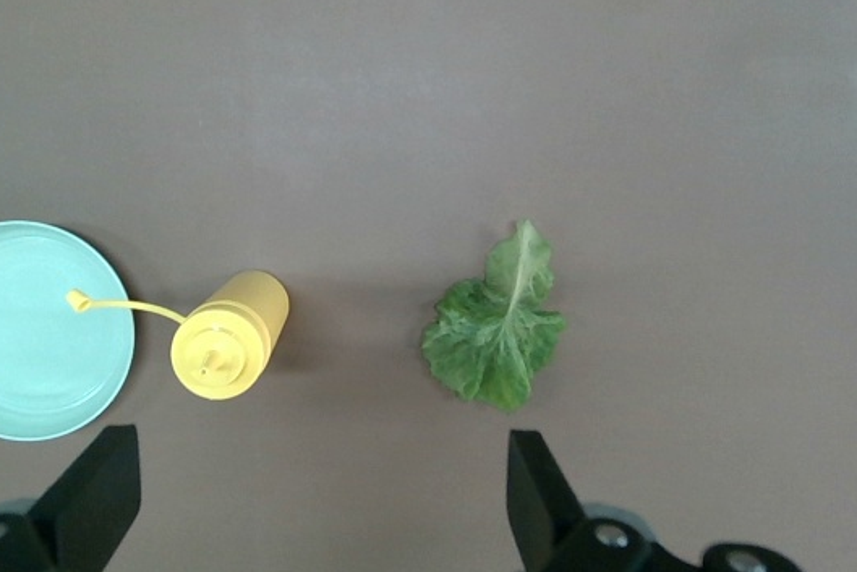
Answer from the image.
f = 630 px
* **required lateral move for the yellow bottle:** left
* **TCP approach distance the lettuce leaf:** 0.384m
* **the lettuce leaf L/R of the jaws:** right
